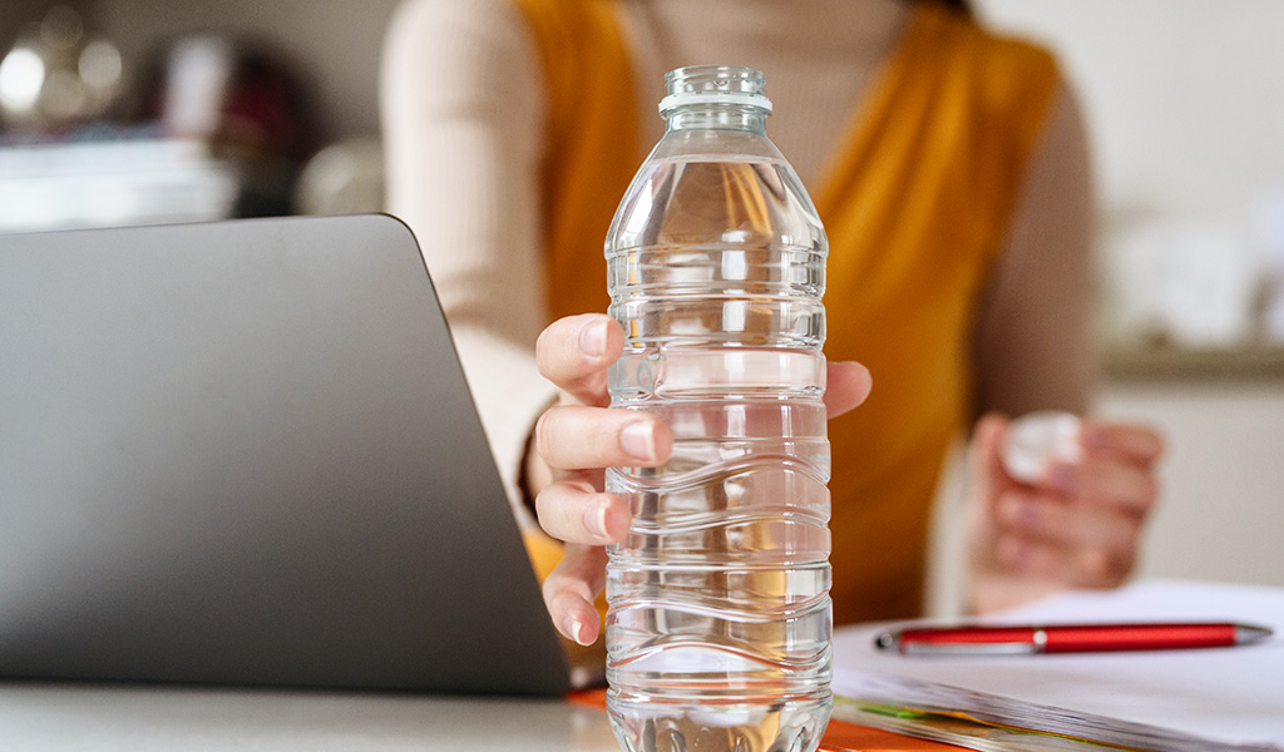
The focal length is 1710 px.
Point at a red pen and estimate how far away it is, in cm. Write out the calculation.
Pixel: (1063, 638)
Edges: (874, 642), (1268, 634)
Apparent size = √((1268 − 874)² + (642 − 634)²) = 394 px
Physical size ≈ 13.2 cm
Distance from the camera = focal length × physical size / apparent size = 1710 × 13.2 / 394 = 57.3 cm
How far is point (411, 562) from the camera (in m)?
0.51
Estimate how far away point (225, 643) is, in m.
0.55
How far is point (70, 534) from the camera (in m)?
0.53
